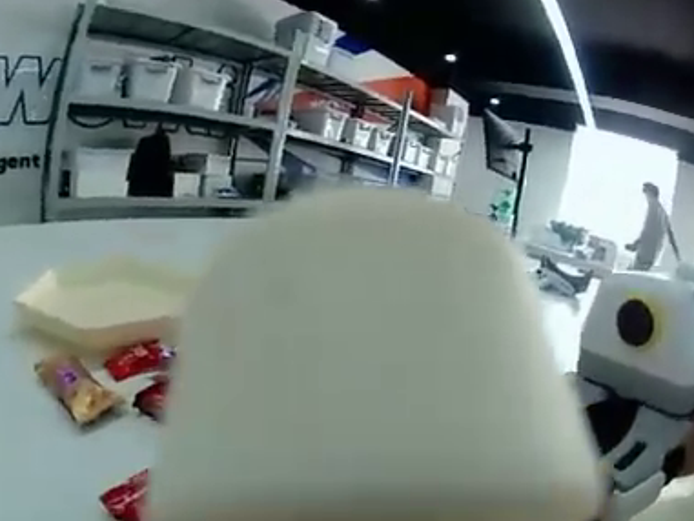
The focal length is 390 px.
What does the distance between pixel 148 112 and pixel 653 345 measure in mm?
2483

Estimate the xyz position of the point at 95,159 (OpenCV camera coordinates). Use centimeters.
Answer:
(-140.2, -60.5, 177.5)

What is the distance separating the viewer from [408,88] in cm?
448.5

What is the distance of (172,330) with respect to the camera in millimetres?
316

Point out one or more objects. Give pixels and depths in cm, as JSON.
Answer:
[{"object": "container", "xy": [104, 303], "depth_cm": 36.4}, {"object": "red packet", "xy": [128, 498], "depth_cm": 13.7}]

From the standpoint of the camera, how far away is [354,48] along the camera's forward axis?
143.84 inches

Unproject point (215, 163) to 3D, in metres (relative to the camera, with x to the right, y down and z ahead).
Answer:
(-0.909, -0.693, 2.522)

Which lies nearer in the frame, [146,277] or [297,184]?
[146,277]

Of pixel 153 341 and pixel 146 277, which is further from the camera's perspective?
pixel 146 277

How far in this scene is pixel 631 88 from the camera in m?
3.320

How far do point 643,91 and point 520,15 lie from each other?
1940 mm

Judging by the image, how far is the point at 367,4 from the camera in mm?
3204

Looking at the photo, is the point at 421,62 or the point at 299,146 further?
the point at 421,62

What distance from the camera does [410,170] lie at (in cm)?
406.8

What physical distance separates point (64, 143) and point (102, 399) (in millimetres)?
2550

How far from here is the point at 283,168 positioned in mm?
3142

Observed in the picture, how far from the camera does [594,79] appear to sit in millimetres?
3523

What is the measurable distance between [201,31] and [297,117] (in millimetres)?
1177
